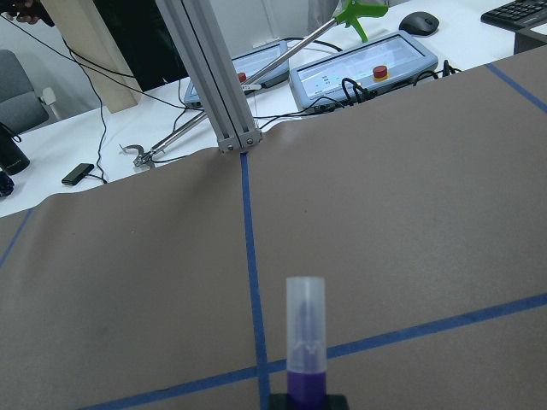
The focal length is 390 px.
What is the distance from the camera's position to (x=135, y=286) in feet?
1.551

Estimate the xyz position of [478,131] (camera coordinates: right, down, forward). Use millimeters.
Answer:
(261, -93, 502)

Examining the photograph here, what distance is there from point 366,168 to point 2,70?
2.565 metres

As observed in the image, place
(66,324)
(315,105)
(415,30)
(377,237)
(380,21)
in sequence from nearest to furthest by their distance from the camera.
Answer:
(377,237), (66,324), (315,105), (415,30), (380,21)

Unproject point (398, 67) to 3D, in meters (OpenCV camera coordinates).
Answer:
(0.267, -0.290, 0.843)

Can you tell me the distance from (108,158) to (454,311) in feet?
2.980

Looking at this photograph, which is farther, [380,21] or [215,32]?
[380,21]

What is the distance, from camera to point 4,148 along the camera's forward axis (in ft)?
3.515

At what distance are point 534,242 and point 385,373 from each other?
0.617ft

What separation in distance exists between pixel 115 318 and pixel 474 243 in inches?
15.27

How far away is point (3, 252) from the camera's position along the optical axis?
2.015 feet

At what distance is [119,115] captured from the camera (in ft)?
3.946

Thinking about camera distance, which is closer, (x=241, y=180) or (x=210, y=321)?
(x=210, y=321)

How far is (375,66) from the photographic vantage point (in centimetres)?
88.4

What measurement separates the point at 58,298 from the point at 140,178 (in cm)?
23.5

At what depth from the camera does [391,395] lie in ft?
0.991

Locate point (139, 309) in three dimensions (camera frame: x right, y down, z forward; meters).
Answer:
(-0.150, 0.119, 0.442)

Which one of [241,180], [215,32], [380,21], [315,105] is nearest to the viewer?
[215,32]

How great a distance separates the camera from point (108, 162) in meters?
0.986

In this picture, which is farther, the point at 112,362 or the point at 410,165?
the point at 410,165

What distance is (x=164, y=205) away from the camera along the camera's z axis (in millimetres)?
582

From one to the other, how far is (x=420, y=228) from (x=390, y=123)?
0.212 metres

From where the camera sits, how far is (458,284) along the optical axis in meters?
0.353
